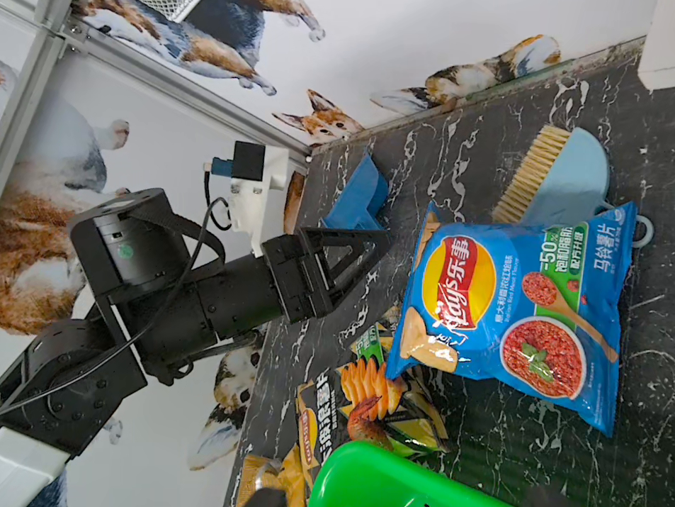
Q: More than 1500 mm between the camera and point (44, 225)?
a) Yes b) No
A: b
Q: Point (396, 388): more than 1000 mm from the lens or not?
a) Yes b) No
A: b
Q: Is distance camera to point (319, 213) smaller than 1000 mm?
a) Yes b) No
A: a
